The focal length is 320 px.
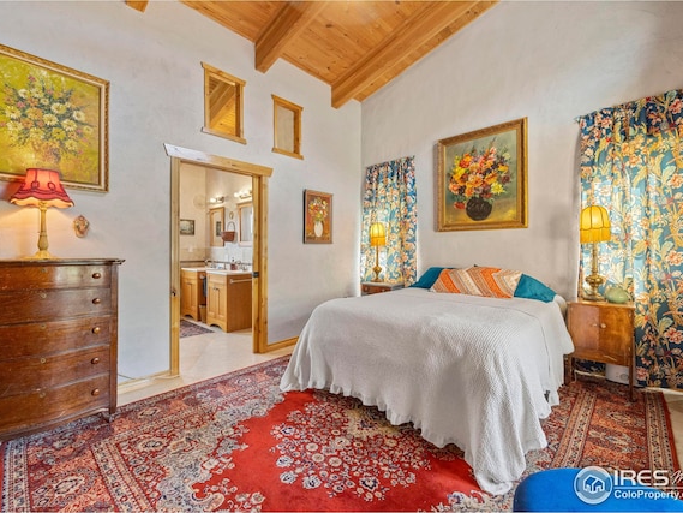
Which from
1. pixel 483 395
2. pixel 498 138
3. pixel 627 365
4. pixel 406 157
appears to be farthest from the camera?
pixel 406 157

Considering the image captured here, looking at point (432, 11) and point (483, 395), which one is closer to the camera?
point (483, 395)

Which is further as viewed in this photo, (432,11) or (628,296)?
(432,11)

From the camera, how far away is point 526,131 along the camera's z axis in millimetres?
3328

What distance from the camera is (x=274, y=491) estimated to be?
151 cm

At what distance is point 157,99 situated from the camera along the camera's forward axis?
9.35 ft

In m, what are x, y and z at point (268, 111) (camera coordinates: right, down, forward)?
(-0.87, -1.72, 3.75)

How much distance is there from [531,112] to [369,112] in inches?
89.6

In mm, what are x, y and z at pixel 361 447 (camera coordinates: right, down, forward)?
(118, 1117, 1862)

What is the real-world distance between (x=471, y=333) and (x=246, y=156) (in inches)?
115

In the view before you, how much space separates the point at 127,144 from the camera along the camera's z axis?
2.66m

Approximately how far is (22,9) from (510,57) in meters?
4.29

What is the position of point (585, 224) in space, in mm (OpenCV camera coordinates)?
(2069, -275, 2733)

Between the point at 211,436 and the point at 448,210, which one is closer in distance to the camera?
the point at 211,436

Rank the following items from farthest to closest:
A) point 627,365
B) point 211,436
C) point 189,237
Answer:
1. point 189,237
2. point 627,365
3. point 211,436

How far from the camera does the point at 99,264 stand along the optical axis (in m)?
2.07

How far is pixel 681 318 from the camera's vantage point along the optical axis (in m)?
2.53

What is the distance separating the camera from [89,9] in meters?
2.47

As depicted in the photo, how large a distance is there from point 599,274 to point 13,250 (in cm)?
459

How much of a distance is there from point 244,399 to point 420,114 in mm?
3899

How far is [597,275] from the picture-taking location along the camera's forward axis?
2.75 metres

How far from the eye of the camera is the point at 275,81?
381 centimetres

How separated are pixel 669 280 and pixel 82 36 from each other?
197 inches
